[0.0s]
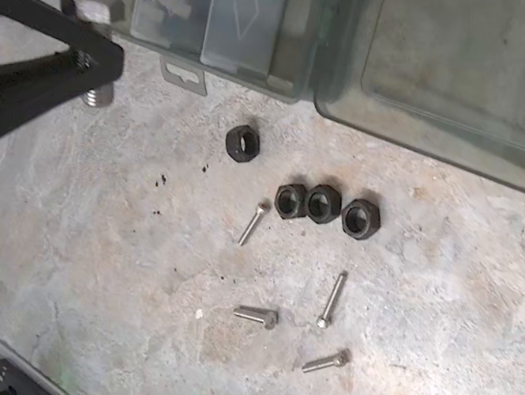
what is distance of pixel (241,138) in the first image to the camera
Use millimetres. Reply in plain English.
The camera is 368 millimetres from pixel (241,138) in the first image.
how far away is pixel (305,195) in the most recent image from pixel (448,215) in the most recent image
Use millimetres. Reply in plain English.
Around 98 millimetres, point to point.
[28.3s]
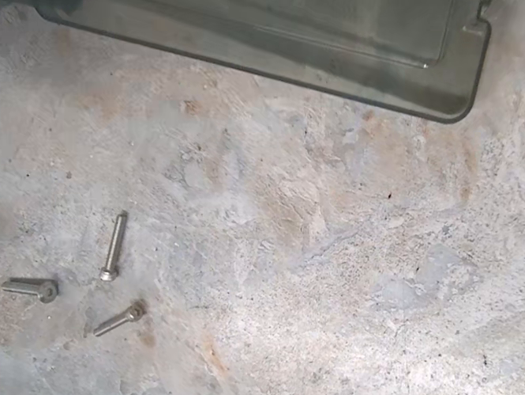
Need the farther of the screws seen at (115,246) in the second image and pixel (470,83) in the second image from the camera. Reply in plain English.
the screws seen at (115,246) in the second image
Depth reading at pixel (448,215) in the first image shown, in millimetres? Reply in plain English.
Roughly 284 millimetres.
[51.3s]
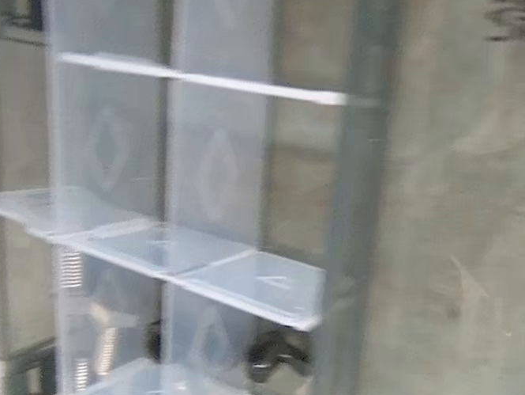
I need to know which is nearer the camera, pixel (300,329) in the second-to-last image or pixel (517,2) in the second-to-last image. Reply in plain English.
The closer one is pixel (517,2) in the second-to-last image.
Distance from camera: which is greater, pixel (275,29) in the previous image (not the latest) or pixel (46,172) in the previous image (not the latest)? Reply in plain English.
pixel (46,172) in the previous image (not the latest)
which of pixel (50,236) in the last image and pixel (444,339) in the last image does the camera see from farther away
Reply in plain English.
Looks like pixel (50,236) in the last image.
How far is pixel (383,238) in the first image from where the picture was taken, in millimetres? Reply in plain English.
314 millimetres, roughly.
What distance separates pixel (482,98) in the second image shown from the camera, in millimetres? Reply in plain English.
Its depth is about 216 millimetres.
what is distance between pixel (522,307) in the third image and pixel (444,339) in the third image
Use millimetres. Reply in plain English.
Looks like 37 millimetres.
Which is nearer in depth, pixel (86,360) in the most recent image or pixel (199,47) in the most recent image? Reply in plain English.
Pixel (199,47) in the most recent image, I think.
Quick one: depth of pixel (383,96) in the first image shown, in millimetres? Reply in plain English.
313 millimetres from the camera.
